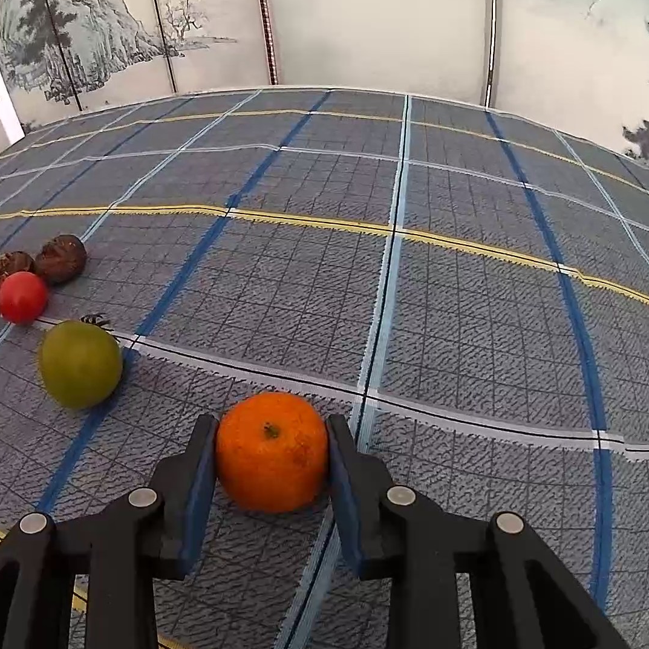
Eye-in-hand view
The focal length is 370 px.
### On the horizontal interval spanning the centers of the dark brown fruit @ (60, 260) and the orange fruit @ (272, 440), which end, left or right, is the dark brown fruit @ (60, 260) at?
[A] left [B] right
A

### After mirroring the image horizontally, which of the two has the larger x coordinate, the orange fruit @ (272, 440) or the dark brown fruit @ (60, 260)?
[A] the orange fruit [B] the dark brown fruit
B

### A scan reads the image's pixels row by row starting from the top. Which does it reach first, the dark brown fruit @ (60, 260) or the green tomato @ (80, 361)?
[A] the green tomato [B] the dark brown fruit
B

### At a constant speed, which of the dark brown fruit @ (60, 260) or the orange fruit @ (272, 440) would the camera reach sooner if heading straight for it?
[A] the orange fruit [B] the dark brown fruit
A

